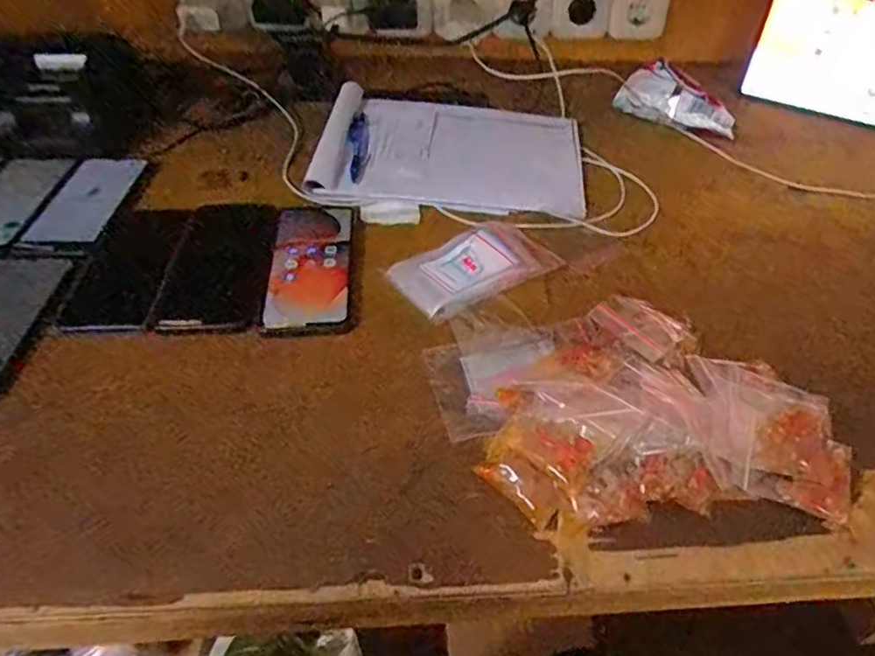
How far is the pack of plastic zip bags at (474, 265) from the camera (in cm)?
59.4
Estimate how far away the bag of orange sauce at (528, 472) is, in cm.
44.8
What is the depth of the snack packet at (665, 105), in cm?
84.0
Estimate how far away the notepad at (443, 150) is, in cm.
74.0
